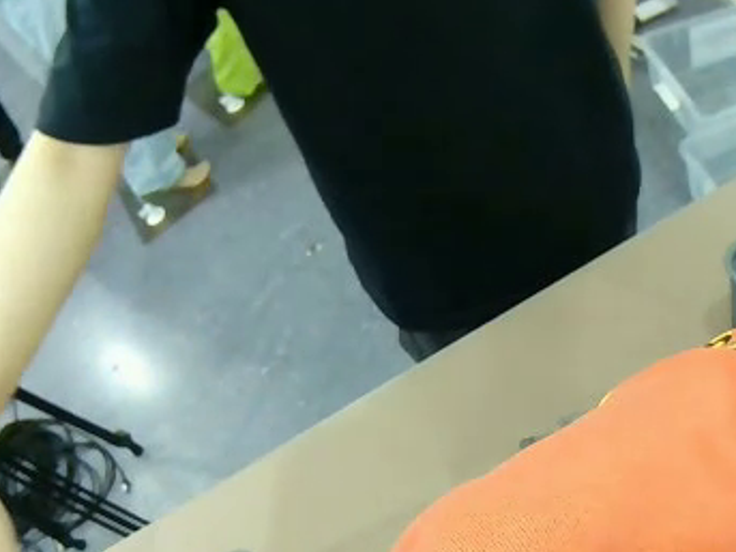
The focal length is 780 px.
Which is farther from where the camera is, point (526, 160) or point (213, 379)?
point (213, 379)

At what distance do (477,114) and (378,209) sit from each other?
0.131m

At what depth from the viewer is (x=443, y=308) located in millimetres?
823

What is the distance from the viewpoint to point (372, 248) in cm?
76.1

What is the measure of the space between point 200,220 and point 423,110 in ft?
5.718

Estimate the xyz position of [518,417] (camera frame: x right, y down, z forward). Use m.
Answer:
(0.135, 0.127, 0.686)

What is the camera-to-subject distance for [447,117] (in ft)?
2.059

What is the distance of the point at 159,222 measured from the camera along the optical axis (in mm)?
2323

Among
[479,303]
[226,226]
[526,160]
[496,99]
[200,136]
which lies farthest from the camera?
[200,136]

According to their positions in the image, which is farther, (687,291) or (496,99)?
(687,291)

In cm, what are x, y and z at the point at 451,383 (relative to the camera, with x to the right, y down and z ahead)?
(7.8, 10.1, 73.0)

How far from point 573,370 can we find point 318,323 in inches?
49.62

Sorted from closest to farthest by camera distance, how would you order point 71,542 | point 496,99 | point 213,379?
1. point 496,99
2. point 71,542
3. point 213,379

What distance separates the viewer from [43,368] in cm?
220.0

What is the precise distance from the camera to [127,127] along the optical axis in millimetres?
540

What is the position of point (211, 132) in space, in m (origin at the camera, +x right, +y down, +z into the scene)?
(-0.515, -0.470, 2.488)

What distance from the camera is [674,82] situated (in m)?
1.808

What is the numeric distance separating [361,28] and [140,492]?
5.155 feet

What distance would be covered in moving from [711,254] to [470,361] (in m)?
0.258

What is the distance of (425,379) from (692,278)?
0.275m

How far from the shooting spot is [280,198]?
7.216ft

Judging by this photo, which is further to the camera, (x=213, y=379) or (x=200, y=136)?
(x=200, y=136)

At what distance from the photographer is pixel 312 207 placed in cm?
213.7
